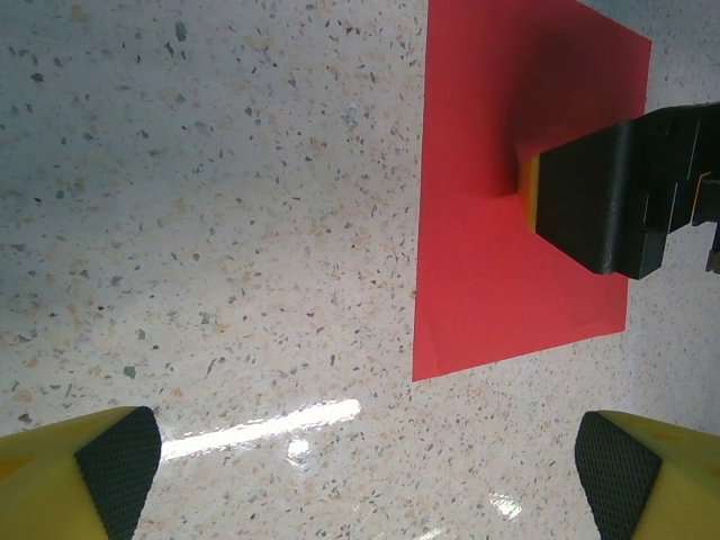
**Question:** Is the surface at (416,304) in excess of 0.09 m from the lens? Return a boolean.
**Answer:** true

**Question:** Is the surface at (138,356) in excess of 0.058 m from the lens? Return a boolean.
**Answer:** true

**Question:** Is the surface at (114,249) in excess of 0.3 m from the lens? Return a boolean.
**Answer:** false

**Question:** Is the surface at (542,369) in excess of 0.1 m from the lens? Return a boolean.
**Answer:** true

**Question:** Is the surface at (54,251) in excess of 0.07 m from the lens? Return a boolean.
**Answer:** true

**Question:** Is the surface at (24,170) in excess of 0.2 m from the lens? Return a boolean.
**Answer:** false

